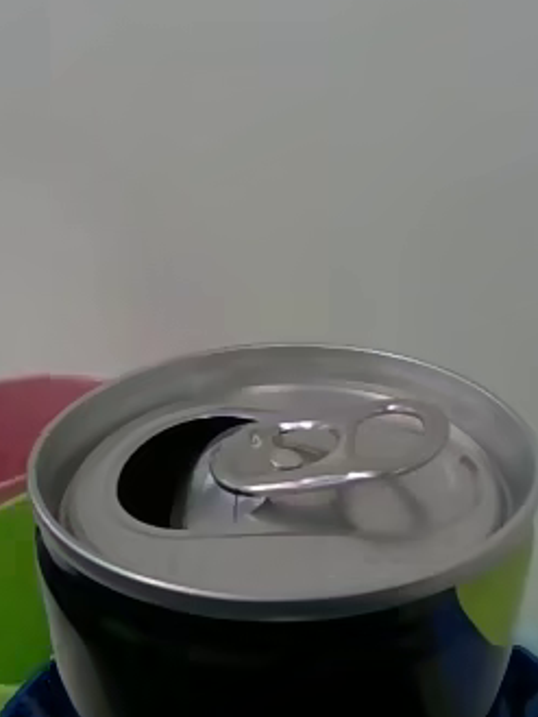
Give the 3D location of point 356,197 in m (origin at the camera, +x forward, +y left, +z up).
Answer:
(0.372, -0.038, 0.070)

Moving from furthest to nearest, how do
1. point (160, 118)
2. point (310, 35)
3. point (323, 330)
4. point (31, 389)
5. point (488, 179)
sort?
point (31, 389) → point (160, 118) → point (323, 330) → point (310, 35) → point (488, 179)

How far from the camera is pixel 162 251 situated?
0.509m

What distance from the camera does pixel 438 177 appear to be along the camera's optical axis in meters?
0.333

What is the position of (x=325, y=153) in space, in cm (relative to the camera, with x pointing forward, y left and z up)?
(37.7, -2.5, 9.0)

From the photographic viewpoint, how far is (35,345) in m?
0.701

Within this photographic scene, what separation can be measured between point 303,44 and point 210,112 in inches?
3.10

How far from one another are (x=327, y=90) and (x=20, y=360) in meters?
0.456

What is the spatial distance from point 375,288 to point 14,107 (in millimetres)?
340

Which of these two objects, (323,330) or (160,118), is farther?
(160,118)

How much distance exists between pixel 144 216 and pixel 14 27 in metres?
0.169

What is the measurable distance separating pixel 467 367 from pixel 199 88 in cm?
19.7

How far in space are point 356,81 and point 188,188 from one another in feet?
0.461

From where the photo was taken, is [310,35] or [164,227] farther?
[164,227]

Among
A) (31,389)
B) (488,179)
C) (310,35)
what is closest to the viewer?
(488,179)

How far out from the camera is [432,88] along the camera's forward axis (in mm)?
323

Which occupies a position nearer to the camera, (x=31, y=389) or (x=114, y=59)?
(x=114, y=59)

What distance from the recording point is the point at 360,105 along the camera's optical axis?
0.353 meters

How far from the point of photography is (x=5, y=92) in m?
0.599

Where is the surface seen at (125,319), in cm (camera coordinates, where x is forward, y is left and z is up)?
(57.4, 9.5, 2.6)

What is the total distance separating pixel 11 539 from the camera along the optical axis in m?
0.425

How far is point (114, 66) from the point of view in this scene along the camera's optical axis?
0.484 metres

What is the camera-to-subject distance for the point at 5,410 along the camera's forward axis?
0.575m
